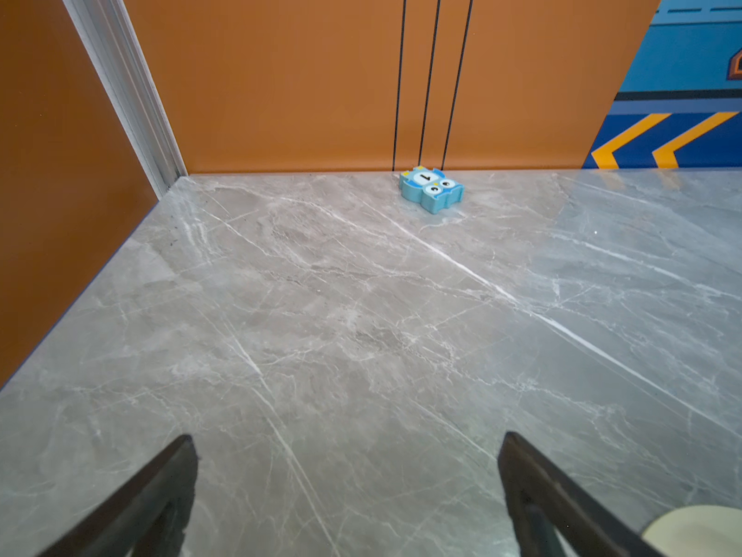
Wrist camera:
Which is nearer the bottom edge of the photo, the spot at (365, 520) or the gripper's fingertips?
The spot at (365, 520) is closer to the bottom edge than the gripper's fingertips.
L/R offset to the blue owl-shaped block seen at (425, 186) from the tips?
My estimate is 0.090 meters to the right.
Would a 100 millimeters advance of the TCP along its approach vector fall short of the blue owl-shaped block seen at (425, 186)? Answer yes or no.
yes
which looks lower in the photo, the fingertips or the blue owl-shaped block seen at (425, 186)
The fingertips are lower in the photo.
